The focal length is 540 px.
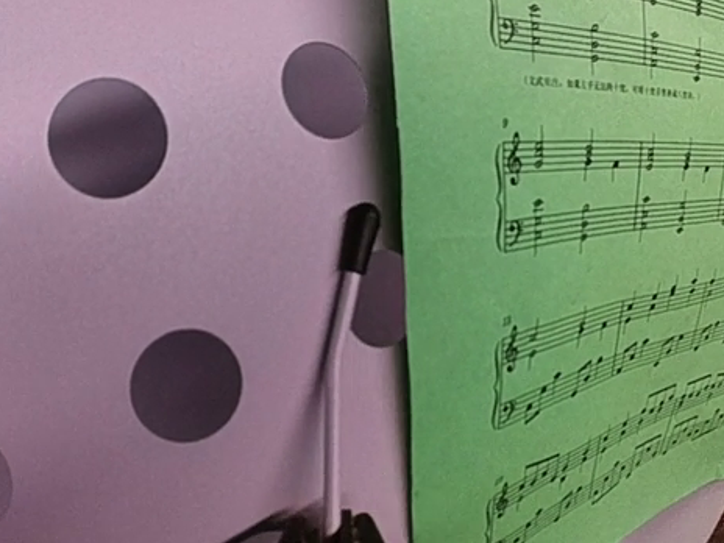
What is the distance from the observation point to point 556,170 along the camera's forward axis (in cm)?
11.1

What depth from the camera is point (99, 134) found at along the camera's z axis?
0.076m

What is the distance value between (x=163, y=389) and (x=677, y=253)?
13.6cm

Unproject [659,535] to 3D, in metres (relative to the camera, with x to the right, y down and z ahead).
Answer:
(0.129, 0.113, 0.187)

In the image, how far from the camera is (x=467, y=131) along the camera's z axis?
101 millimetres

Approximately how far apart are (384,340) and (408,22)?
0.204ft

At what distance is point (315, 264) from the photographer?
0.097 m

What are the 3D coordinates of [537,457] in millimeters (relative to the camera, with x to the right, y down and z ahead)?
(46, 49, 130)

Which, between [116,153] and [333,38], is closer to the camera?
[116,153]

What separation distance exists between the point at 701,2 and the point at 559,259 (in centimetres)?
8.7

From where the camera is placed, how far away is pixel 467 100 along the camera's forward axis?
0.327 feet

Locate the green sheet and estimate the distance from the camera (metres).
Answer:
(613,234), 0.123 metres

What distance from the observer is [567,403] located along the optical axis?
0.427 ft

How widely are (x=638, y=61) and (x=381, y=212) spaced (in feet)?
0.257

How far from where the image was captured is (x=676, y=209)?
0.427 feet

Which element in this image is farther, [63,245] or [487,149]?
[487,149]

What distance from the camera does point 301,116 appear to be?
0.094m

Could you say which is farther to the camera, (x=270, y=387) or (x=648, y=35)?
(x=648, y=35)
